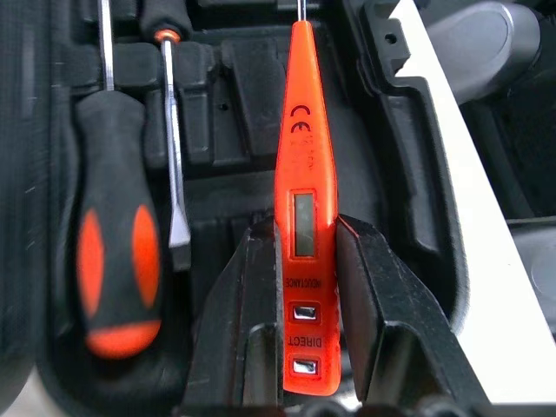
1. Work out how long the slim orange tester screwdriver at <304, 174> is.
0.108 m.
2. Depth to the slim orange tester screwdriver at <304, 174>, please.
0.092 m.
3. Hey, how wide's the slim orange tester screwdriver at <304, 174>?
0.017 m.
